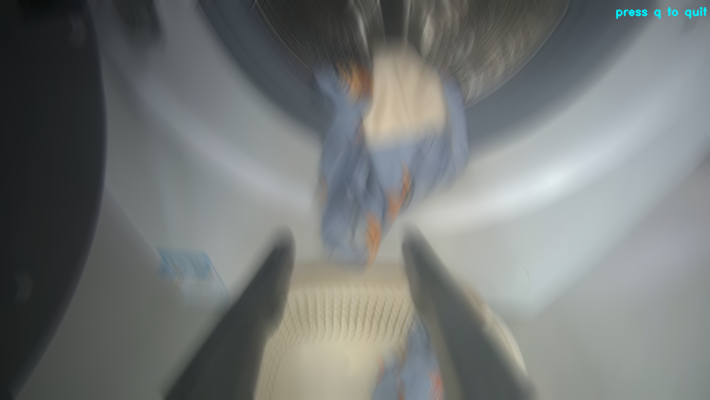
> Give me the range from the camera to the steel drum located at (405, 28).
About 45.9 cm from the camera.
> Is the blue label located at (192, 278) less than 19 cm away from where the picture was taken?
No
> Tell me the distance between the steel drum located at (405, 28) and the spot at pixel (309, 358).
~54.5 cm
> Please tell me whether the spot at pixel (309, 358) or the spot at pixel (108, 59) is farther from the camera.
That would be the spot at pixel (309, 358).
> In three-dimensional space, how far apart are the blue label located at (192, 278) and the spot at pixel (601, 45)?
My estimate is 50.0 cm.
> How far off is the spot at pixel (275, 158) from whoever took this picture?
Looks like 25.9 cm.
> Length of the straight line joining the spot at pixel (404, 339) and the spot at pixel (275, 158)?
Approximately 33.5 cm.
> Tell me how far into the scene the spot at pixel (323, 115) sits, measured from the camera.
It's 24.4 cm away.
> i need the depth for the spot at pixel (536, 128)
24.1 cm, roughly.
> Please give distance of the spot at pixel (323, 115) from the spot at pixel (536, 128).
18.9 cm or so.
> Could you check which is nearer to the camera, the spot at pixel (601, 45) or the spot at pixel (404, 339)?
Should be the spot at pixel (601, 45).
